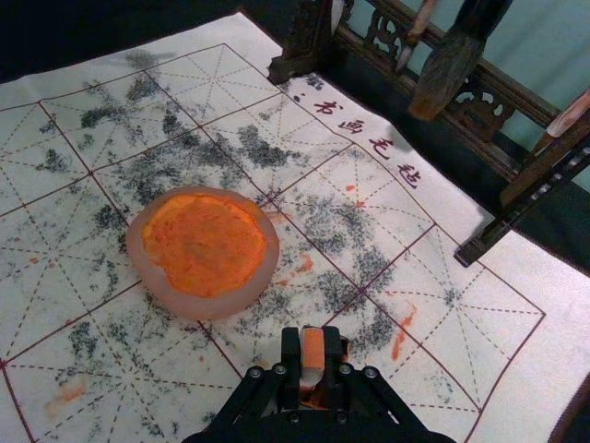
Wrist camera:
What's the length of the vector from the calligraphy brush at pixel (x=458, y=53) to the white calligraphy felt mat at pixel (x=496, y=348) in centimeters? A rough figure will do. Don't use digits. Twenty centimetres.
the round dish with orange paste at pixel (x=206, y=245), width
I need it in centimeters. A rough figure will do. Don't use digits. Eight centimetres.
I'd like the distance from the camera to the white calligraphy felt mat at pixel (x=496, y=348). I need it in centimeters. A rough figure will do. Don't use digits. Twenty-four centimetres.
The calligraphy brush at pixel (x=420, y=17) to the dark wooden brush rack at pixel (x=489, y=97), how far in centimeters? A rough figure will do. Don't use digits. Eight centimetres.
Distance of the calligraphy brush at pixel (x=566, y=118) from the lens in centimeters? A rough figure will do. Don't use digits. Twenty-one centimetres.
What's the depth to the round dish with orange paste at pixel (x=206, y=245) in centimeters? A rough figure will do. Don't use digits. Twenty-four centimetres.
